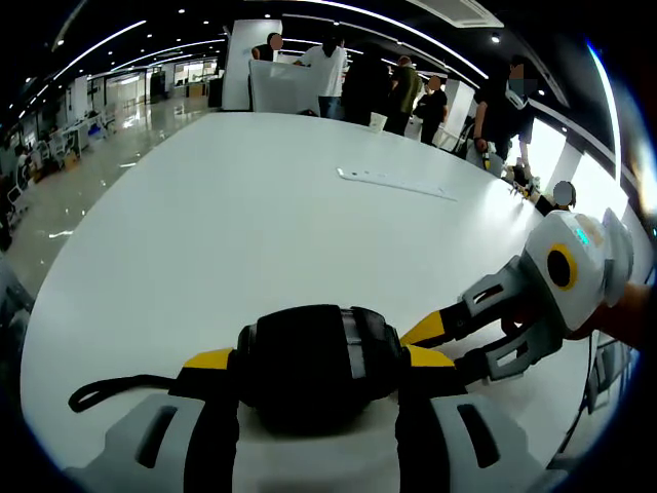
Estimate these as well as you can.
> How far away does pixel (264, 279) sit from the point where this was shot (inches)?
8.1
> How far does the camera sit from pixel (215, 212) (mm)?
265
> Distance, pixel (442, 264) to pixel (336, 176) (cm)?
25.3
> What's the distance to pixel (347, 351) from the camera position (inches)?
2.9
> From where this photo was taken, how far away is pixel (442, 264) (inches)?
10.7
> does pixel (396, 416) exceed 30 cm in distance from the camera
no
